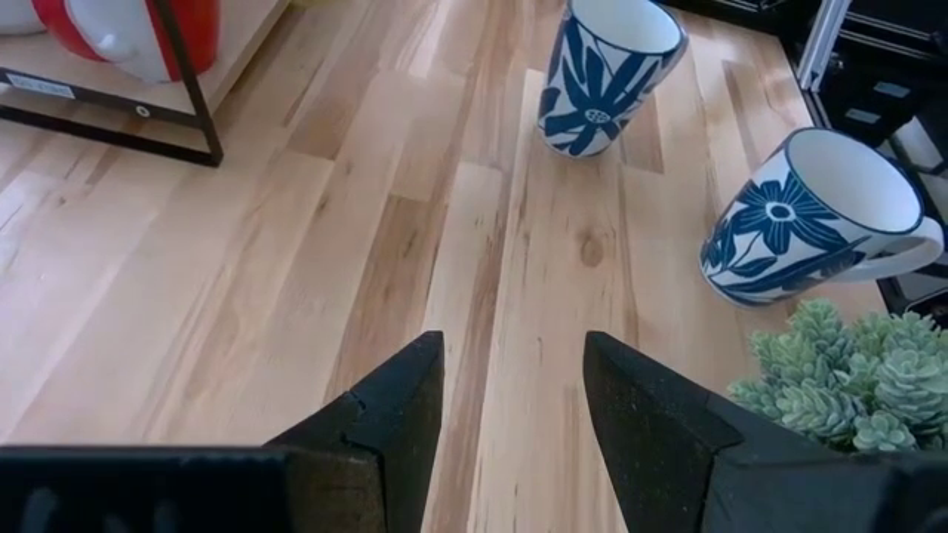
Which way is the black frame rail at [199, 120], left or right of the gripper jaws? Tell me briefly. To line up with the black frame rail at [199, 120], the gripper must shift left.
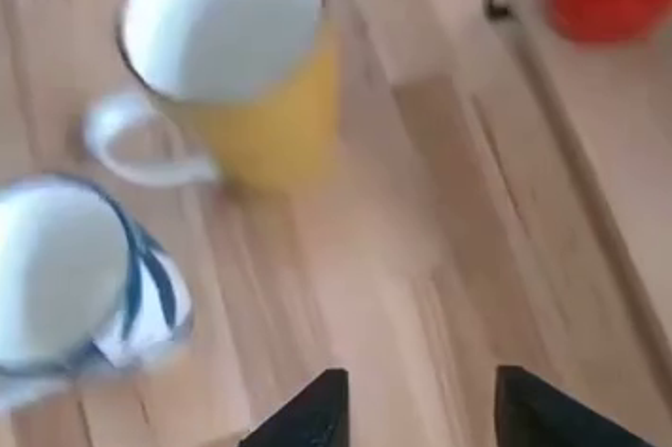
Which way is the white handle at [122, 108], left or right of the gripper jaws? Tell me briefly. To line up with the white handle at [122, 108], the gripper must shift left.
